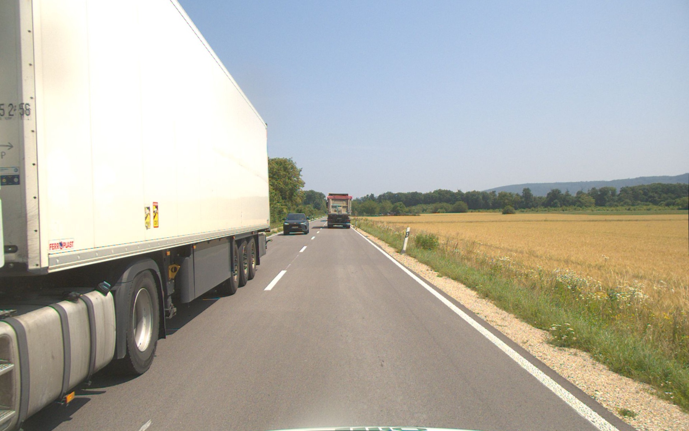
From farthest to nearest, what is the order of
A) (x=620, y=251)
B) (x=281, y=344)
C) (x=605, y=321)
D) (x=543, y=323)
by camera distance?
(x=620, y=251), (x=543, y=323), (x=605, y=321), (x=281, y=344)

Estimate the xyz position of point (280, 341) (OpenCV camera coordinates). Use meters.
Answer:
(-0.85, 1.51, 7.07)

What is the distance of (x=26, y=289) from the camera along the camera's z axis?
368 centimetres

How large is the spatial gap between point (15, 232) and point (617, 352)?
19.2 feet

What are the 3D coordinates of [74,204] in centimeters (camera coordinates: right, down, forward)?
(-198, -5, 417)

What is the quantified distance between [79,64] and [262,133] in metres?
11.3

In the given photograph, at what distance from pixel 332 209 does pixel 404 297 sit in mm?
50790

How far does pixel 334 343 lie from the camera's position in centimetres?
692

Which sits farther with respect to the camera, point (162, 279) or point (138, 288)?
point (162, 279)

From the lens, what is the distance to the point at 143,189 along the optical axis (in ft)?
18.0

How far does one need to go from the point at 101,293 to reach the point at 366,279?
955 centimetres

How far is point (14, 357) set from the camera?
3.38m

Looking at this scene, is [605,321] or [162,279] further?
[605,321]

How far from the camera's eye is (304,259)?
19.6 metres

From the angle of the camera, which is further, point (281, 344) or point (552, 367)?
point (281, 344)

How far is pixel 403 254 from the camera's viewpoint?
2360cm

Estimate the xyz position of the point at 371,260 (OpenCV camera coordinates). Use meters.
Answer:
(0.71, 1.55, 19.34)

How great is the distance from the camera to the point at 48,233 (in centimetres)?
372

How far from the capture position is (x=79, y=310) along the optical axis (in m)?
4.18

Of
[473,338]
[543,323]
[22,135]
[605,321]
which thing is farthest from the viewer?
[543,323]

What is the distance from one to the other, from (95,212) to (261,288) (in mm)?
7706

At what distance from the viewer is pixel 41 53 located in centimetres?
373

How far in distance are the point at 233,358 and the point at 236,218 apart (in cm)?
485
